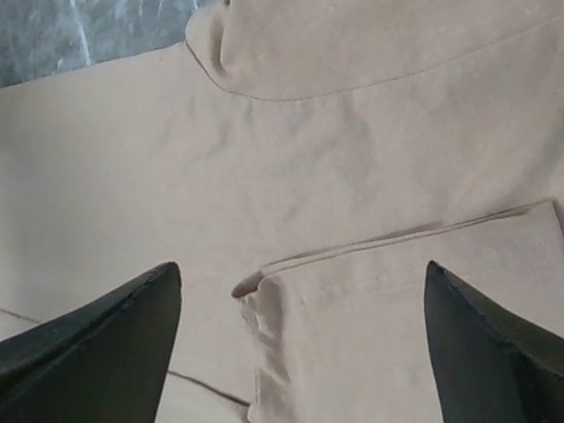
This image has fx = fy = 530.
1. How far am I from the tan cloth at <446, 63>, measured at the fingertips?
12.0 centimetres
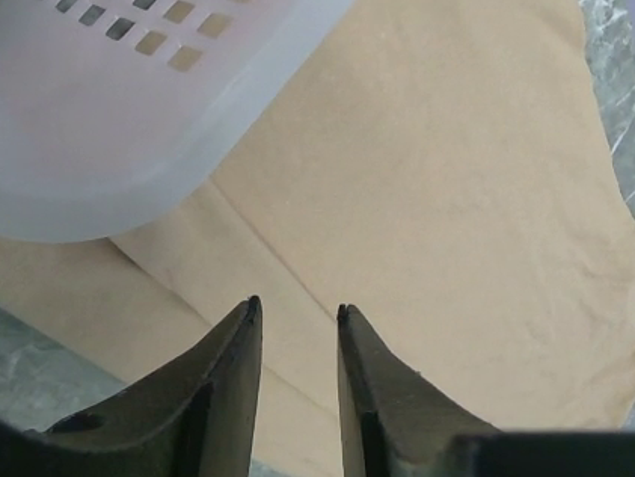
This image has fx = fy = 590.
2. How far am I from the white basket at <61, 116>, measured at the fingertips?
7.2 centimetres
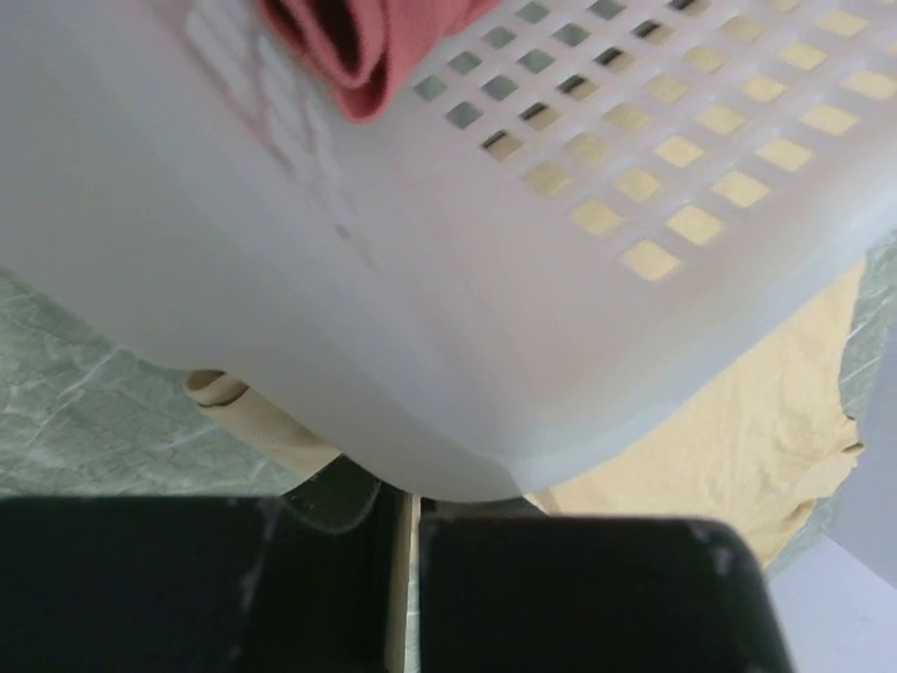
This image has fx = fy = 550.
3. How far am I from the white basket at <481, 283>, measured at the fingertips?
5.6 centimetres
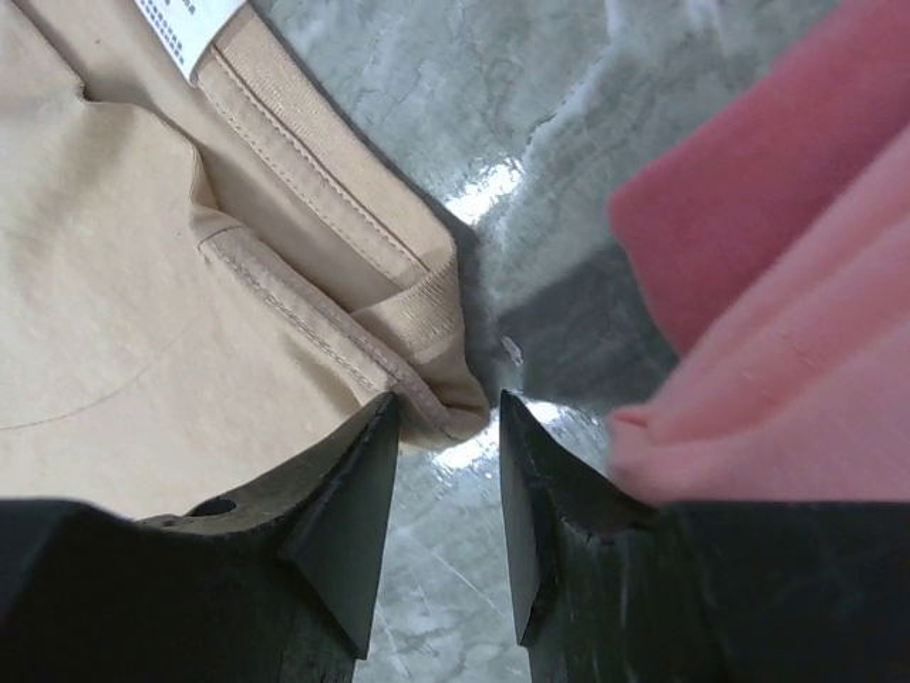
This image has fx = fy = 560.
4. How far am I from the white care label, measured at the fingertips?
12.0 centimetres
